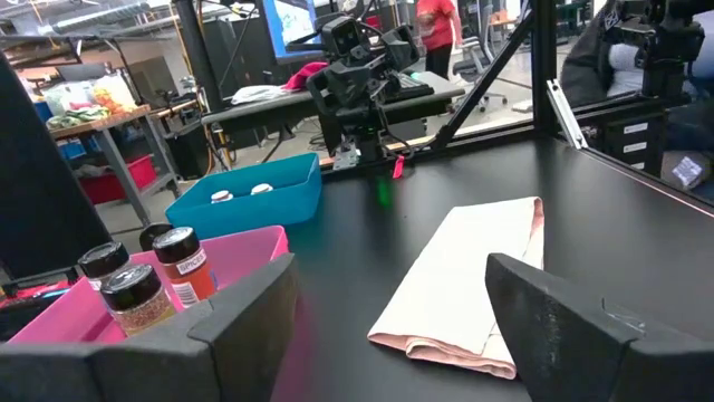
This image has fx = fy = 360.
From the camera, how far is point (528,233)? A rough figure will do. Reply in plain English.
Answer: Point (528,233) is at a depth of 39 cm.
From the camera, how far is point (31,179)? A rough figure will do. Reply in plain English.
Answer: Point (31,179) is at a depth of 235 cm.
From the camera, how far is point (277,35)? A rough figure will do. Reply in plain English.
Answer: Point (277,35) is at a depth of 104 cm.
